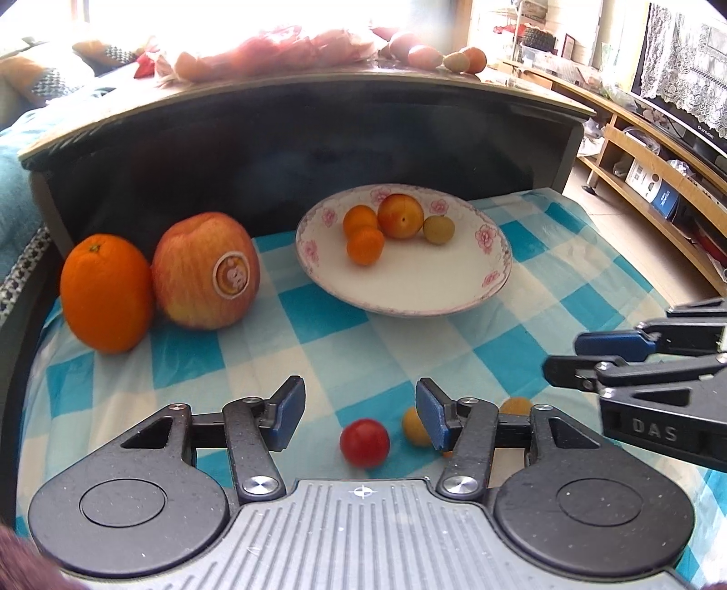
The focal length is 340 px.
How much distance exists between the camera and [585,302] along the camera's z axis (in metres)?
0.276

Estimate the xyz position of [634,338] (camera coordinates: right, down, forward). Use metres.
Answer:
(0.147, 0.017, 0.142)

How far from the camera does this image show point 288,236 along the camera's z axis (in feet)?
1.044

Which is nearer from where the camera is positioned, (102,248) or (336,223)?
(102,248)

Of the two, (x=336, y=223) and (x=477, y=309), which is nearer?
(x=477, y=309)

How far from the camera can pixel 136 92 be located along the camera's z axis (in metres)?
0.258

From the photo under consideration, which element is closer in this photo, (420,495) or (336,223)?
(420,495)

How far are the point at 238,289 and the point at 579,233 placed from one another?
36.8 centimetres

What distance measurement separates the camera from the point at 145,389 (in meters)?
0.192

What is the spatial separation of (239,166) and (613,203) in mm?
1377

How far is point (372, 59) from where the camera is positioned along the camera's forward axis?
0.980 feet

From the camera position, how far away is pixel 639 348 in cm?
14.0

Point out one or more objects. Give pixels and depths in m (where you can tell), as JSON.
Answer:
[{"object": "blue-and-white checked cloth", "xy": [318, 327], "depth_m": 0.249}, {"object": "dimpled orange", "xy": [106, 293], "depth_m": 0.170}, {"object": "dull greenish-brown fruit", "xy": [439, 229], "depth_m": 0.299}, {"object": "dark desk", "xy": [318, 136], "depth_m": 0.272}, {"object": "small yellow-orange fruit", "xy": [412, 427]}, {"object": "shallow white plate", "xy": [409, 291], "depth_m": 0.271}]

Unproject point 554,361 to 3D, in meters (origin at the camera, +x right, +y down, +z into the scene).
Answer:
(0.104, 0.030, 0.166)

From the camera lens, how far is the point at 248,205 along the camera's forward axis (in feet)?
0.983

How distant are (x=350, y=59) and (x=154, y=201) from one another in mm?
230

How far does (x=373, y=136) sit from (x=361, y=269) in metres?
0.128

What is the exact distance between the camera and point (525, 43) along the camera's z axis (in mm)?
1219
